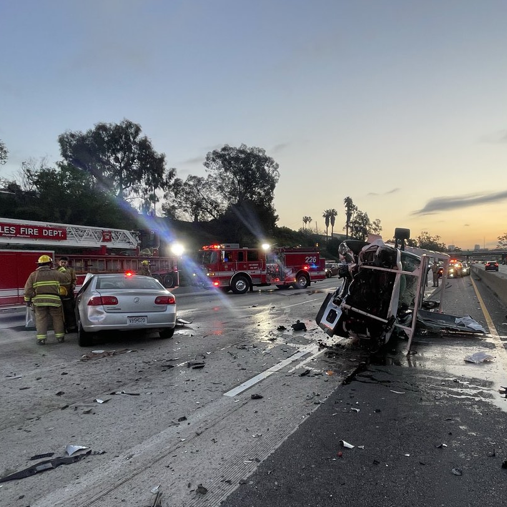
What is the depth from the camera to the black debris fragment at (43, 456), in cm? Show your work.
Edge pixels: (29, 458), (54, 453)
True span parallel to the image plane ≈ 21.2 cm
Span in pixels = √((54 - 29)² + (458 - 453)²) = 25 px
Focal length ≈ 410 px
Depth = focal length · true span / span in pixels = 410 · 21.2 / 25 = 347.7 cm
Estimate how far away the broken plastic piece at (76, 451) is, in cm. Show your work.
Edge pixels: (65, 449), (91, 449)
True span parallel to the image plane ≈ 22.5 cm
Span in pixels = 91 - 65 = 26 px
Depth = focal length · true span / span in pixels = 410 · 22.5 / 26 = 354.8 cm
